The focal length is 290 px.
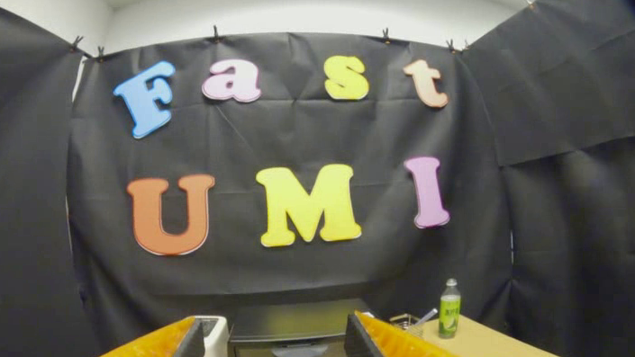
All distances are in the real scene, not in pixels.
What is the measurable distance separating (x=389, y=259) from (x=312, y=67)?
93.4 cm

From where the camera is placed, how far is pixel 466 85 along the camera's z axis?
130.9 cm

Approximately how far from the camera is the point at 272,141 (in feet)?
3.429

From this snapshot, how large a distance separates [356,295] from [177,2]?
6.579 ft

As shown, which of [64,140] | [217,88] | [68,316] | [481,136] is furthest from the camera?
[481,136]

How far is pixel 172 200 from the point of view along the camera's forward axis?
89.9cm

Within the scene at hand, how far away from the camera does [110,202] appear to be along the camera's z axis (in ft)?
2.685

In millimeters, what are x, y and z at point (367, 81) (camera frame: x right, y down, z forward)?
(235, -498, 1216)

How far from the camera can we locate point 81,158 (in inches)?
30.89

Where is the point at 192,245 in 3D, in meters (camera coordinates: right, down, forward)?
(-0.410, 0.253, 0.869)

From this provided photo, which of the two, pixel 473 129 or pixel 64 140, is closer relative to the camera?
pixel 64 140

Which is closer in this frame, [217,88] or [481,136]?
[217,88]

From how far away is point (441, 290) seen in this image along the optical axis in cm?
99.5

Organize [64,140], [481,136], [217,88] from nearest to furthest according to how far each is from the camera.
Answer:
[64,140], [217,88], [481,136]

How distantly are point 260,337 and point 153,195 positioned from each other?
679mm

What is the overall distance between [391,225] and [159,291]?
0.859 meters

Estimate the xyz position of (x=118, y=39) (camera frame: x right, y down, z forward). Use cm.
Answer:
(-104.2, -94.1, 113.3)

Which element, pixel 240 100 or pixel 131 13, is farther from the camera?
pixel 131 13

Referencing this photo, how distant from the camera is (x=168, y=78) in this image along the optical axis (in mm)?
1012

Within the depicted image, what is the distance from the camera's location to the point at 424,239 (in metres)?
1.039

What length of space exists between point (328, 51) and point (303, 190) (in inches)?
29.68

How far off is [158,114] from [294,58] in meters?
0.630

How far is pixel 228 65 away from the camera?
3.570 ft
